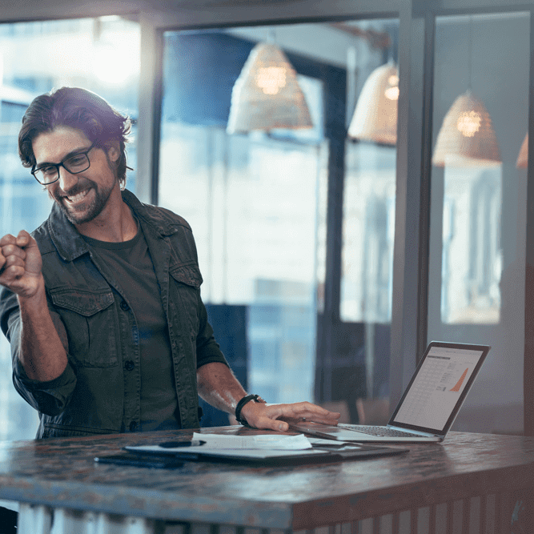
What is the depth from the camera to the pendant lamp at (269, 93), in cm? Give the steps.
Opposite edges: (268, 41), (268, 130)
Real size across the view: about 24.8 cm
Size in the image = 130 - 41 = 89 px
Focal length: about 1610 px
Distance = focal length * real size / size in the image = 1610 * 24.8 / 89 = 448.6 cm
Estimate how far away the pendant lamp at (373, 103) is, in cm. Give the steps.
Opposite edges: (388, 62), (373, 142)
Real size across the view: about 21.9 cm
Size in the image = sqrt((388 - 373)^2 + (142 - 62)^2) = 81 px
Distance = focal length * real size / size in the image = 1610 * 21.9 / 81 = 435.3 cm
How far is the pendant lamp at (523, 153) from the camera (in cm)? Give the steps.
Opposite edges: (526, 133), (524, 168)
Real size across the view: about 8.4 cm
Size in the image = sqrt((526 - 524)^2 + (168 - 133)^2) = 35 px
Distance = focal length * real size / size in the image = 1610 * 8.4 / 35 = 386.4 cm
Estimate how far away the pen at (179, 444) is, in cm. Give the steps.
Opposite edges: (158, 444), (205, 443)
Real size across the view: about 8.4 cm
Size in the image = sqrt((205 - 158)^2 + (444 - 443)^2) = 47 px
Distance = focal length * real size / size in the image = 1610 * 8.4 / 47 = 287.7 cm
